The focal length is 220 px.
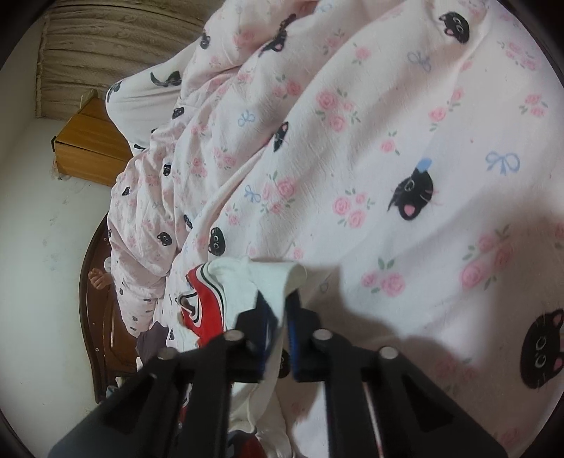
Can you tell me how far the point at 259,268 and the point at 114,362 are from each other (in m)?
1.675

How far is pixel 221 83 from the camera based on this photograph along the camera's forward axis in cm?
23.7

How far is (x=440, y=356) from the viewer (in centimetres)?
6.1

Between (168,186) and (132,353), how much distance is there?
1503 mm

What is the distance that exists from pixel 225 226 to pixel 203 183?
0.246 feet

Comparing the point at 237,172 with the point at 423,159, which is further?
the point at 237,172

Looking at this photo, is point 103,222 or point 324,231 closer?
point 324,231

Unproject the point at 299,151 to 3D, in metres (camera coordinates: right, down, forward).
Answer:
(0.014, -0.054, 0.131)

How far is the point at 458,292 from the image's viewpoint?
2.47 inches

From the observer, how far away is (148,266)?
45.5 centimetres

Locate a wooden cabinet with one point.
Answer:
(88, 141)

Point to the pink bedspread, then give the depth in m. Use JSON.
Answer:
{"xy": [388, 159], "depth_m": 0.100}

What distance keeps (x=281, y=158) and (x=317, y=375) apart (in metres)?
0.126

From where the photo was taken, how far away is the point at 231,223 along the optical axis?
0.671ft

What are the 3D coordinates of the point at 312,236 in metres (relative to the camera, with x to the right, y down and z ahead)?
(0.024, 0.000, 0.142)

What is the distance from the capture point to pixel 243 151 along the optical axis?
0.595 ft

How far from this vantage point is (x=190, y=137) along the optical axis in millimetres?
215

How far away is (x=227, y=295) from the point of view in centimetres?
19.7

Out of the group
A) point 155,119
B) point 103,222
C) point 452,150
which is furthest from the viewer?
point 103,222

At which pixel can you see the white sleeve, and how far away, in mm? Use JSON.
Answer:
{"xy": [271, 278], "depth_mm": 119}
